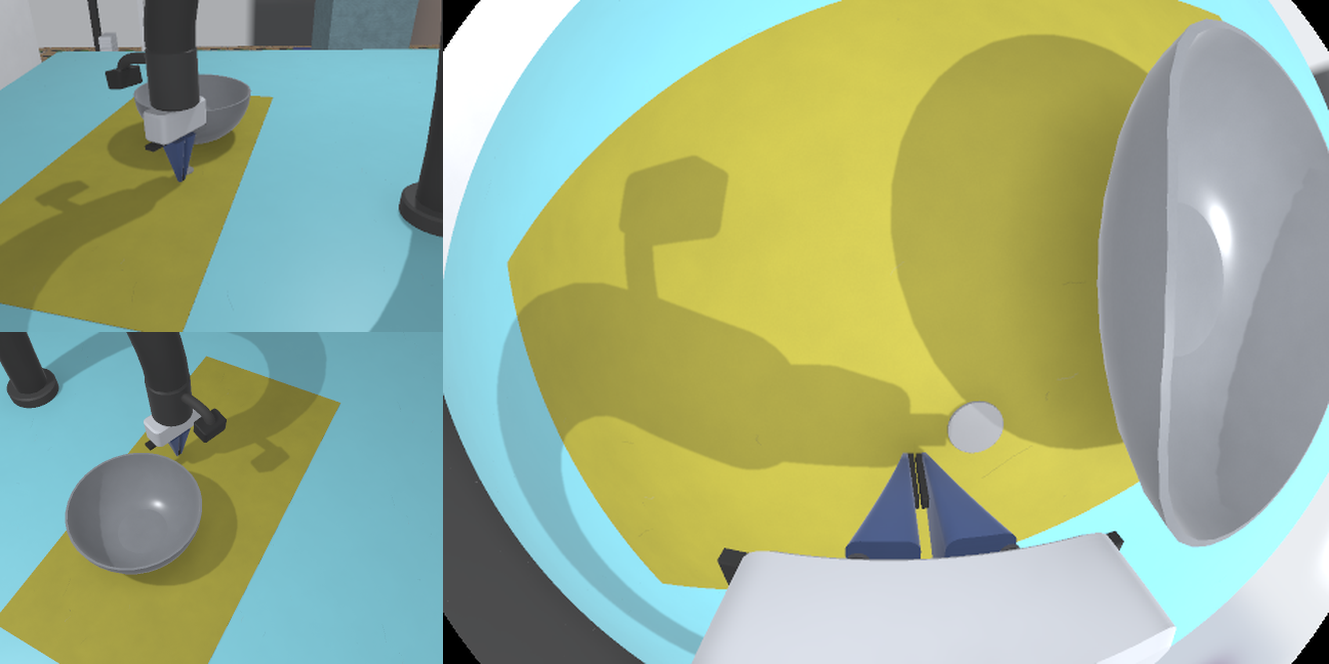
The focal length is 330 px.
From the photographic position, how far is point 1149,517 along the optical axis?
0.460ft

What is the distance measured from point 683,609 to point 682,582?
0.201ft

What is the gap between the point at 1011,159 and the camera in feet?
0.352

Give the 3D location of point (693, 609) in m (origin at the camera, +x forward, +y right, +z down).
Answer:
(0.174, -0.165, 0.240)

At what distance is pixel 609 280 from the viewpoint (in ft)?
0.397

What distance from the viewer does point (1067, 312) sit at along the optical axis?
11.8 cm

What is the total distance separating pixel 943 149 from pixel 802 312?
3.23 inches

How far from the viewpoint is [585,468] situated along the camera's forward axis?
0.482ft

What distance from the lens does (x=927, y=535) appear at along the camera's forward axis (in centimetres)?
14.1

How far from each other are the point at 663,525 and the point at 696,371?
124mm

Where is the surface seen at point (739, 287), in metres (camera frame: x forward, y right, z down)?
(0.120, -0.059, -0.018)

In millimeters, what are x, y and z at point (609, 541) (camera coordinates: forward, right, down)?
(164, -234, 178)

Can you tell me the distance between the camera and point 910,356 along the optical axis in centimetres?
12.3

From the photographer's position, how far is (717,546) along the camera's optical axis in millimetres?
150

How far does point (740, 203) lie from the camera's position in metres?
0.114
